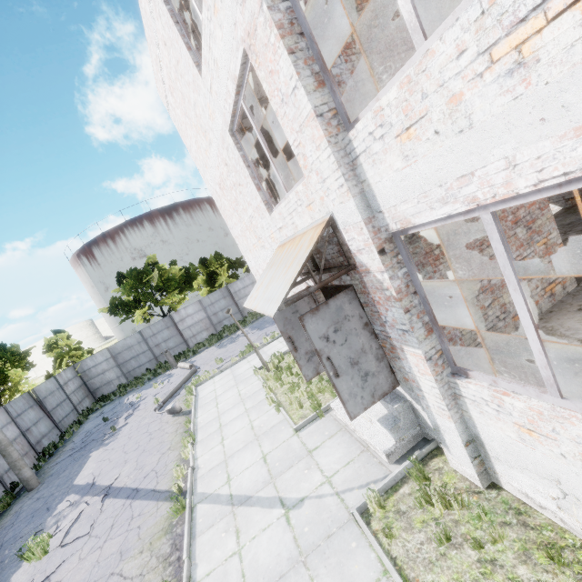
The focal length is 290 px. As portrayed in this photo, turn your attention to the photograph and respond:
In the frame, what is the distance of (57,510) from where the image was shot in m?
10.0

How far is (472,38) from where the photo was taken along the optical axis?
1989mm

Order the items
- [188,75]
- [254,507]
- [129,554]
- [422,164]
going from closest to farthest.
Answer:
1. [422,164]
2. [254,507]
3. [129,554]
4. [188,75]

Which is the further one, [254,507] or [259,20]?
[254,507]

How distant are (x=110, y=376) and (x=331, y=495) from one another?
86.4 feet

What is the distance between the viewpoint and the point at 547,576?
323 centimetres

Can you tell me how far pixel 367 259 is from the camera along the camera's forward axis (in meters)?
4.07

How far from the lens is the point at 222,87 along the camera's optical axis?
606cm

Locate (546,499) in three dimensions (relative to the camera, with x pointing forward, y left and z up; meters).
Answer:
(3.57, -3.14, -2.56)

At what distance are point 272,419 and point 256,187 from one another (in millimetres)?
6787

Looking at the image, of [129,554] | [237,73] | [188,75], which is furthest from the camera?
[188,75]

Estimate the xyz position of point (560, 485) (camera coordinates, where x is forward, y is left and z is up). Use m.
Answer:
(3.26, -3.02, -2.18)

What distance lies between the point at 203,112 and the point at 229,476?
9697 millimetres

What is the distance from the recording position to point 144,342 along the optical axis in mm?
26281

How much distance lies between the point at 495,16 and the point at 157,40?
1003cm

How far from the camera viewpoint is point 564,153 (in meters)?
1.86

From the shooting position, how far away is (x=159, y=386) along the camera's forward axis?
19547 mm

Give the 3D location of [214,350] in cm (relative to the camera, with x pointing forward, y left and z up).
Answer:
(2203, 582, -451)

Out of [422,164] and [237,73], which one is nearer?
[422,164]

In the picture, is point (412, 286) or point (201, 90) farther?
point (201, 90)

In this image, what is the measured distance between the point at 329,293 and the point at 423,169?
11358mm

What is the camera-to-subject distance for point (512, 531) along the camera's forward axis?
375cm

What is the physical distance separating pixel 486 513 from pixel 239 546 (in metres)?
4.27
